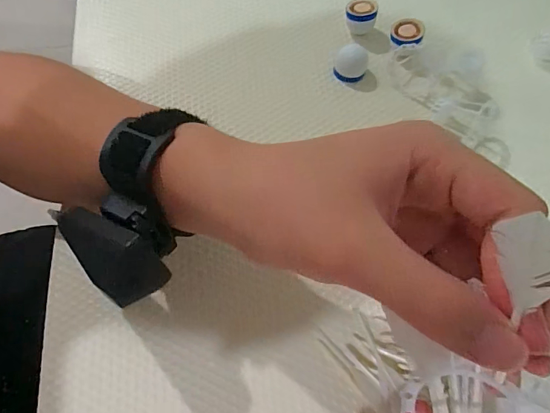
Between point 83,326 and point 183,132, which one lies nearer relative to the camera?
point 183,132

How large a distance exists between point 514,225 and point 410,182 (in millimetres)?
42

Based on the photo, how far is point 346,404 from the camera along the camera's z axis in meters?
0.241

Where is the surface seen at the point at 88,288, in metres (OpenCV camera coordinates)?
(-0.139, 0.061, 0.294)

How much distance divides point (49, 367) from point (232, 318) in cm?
13.4

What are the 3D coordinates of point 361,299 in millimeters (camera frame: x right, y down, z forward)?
(56, 61, 269)

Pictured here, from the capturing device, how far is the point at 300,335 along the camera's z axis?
258 millimetres

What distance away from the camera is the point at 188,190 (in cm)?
19.2

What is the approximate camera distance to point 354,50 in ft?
1.107

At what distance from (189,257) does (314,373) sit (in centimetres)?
10.8

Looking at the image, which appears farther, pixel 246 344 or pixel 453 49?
pixel 453 49

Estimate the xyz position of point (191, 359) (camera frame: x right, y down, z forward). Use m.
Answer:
(-0.052, 0.094, 0.250)

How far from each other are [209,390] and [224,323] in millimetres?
39

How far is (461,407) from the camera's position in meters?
0.162

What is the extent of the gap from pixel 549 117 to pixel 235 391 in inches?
12.27

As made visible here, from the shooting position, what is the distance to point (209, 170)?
0.192 metres

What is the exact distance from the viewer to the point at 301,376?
9.73 inches

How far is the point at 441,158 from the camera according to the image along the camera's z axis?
0.511 feet

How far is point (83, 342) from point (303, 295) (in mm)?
157

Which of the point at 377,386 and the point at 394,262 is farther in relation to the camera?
the point at 377,386

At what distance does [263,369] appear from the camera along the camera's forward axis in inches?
9.81

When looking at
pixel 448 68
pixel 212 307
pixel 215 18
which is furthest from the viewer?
pixel 215 18

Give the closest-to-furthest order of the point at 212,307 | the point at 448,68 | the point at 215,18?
1. the point at 212,307
2. the point at 448,68
3. the point at 215,18
